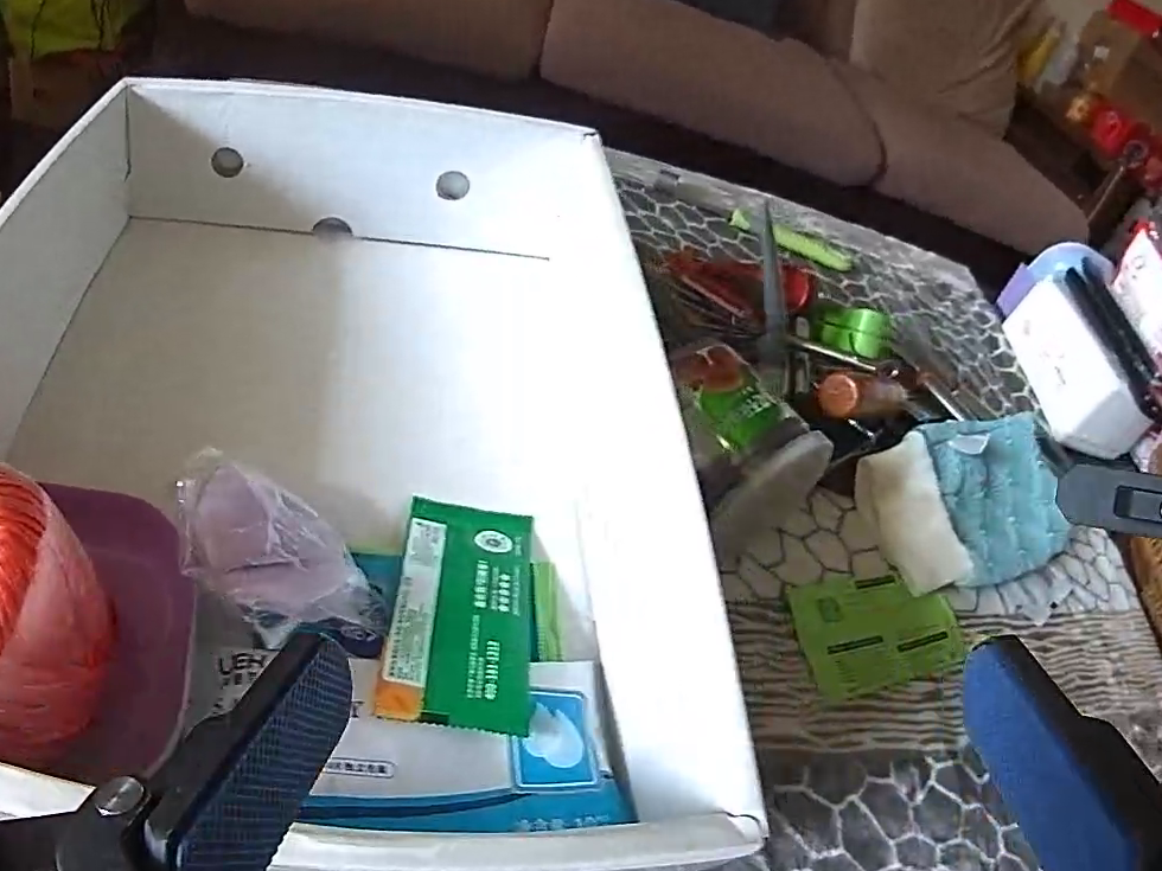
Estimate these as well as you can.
In this image, is the green packet at (458, 652) narrower than 4 centimetres?
a: No
b: Yes
Answer: a
